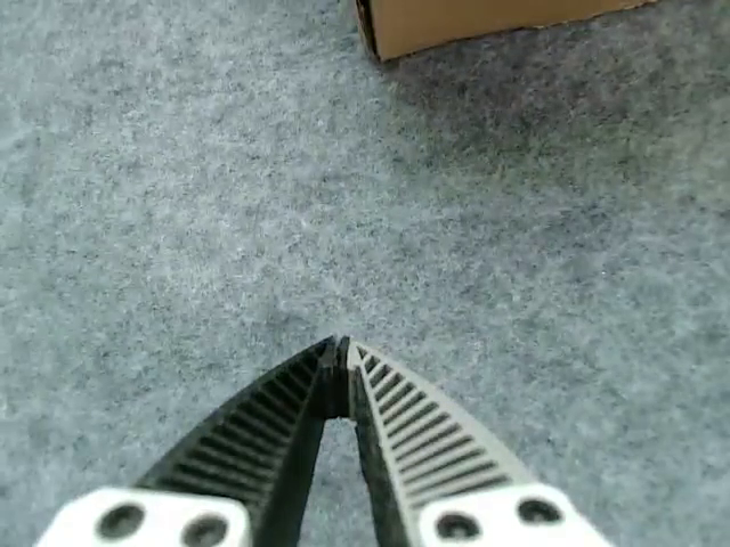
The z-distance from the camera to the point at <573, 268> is 138 millimetres.
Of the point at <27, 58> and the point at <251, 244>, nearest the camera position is the point at <251, 244>.
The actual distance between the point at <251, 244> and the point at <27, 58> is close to 106 millimetres.
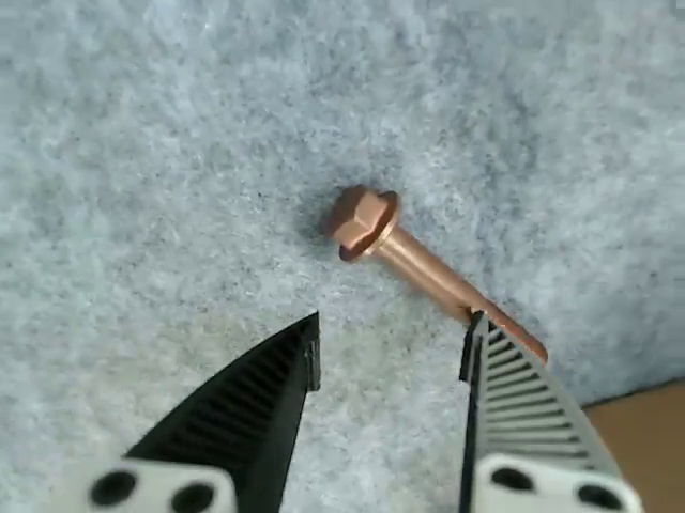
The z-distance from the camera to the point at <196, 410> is 91 millimetres.
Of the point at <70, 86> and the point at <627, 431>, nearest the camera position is the point at <70, 86>.
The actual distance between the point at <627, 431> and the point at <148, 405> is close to 136 millimetres.
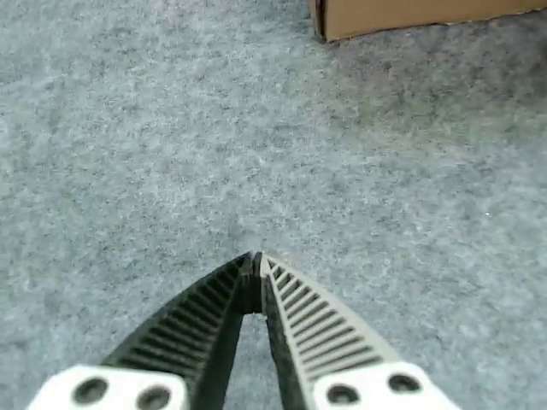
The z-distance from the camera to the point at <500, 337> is 126 millimetres.
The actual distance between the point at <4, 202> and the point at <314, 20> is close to 144 millimetres.
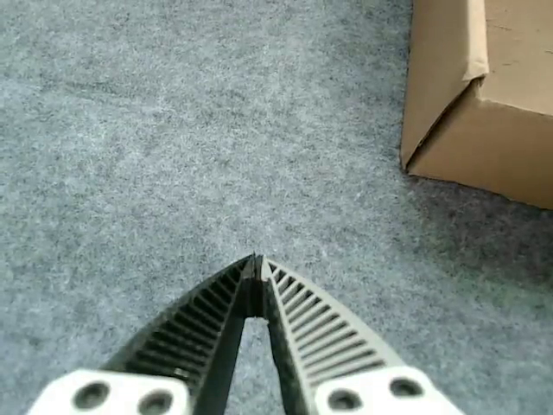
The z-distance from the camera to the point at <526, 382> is 148 millimetres.
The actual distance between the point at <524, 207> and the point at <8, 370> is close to 220 millimetres.
